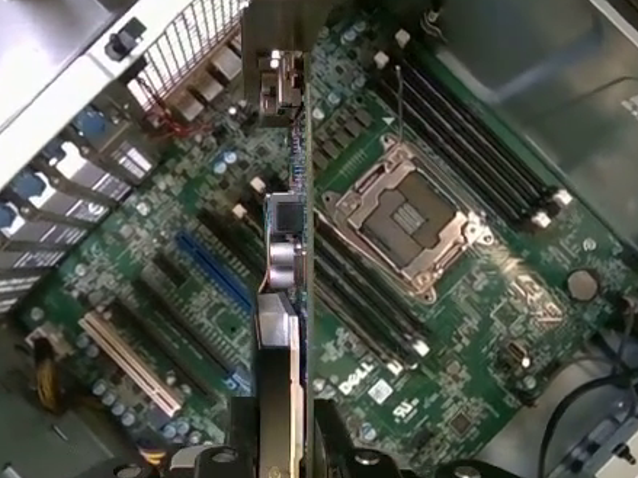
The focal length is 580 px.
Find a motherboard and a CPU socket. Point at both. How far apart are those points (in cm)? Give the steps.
Motherboard: pixel (468, 276), depth: about 38.0 cm
CPU socket: pixel (397, 215), depth: about 38.0 cm
Gap in the image plane: about 6.2 cm
Depth gap = 38.0 - 38.0 = 0.0 cm
Straight-line distance = sqrt(gap in the image plane^2 + depth gap^2) = sqrt(6.2^2 + 0.0^2) = 6.2 cm
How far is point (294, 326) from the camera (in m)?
0.158
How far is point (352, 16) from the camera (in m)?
0.385
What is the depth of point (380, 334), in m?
0.375
